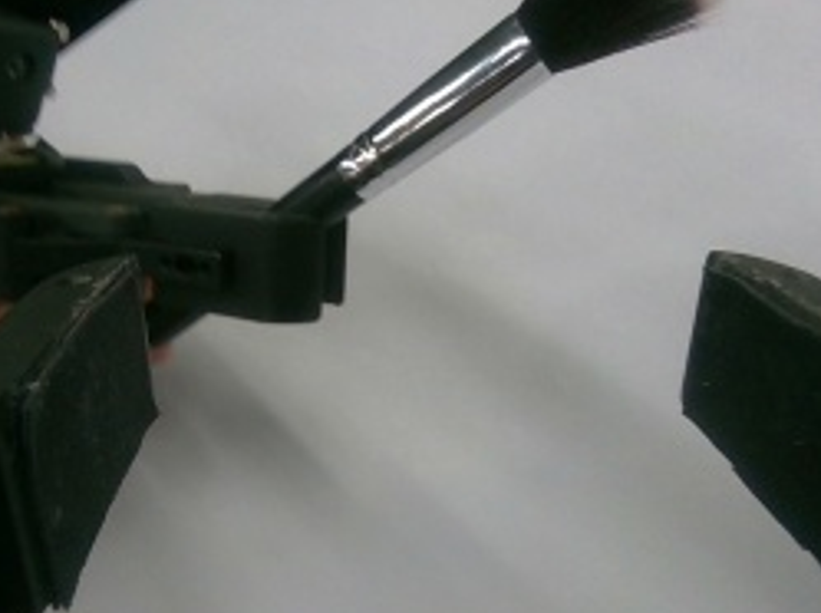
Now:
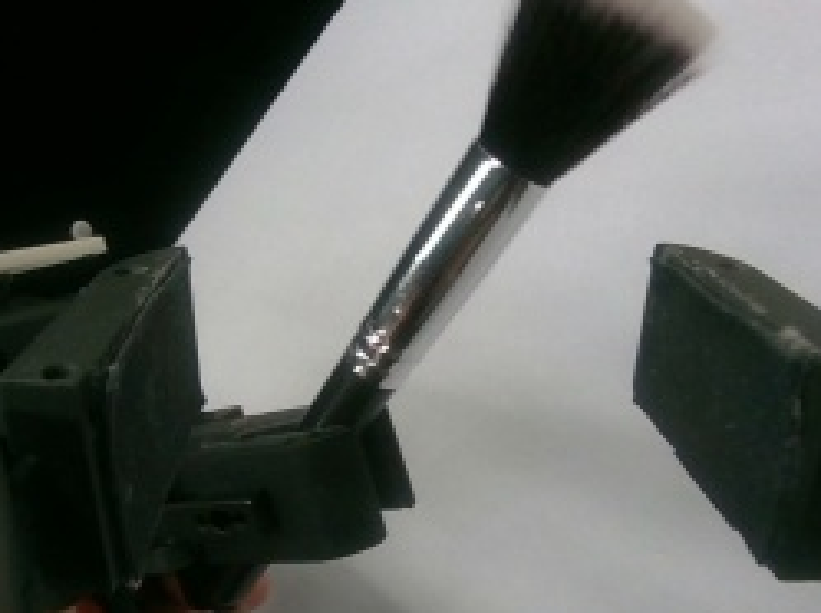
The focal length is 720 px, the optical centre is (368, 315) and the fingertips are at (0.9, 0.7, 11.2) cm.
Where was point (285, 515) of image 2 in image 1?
[242, 277]
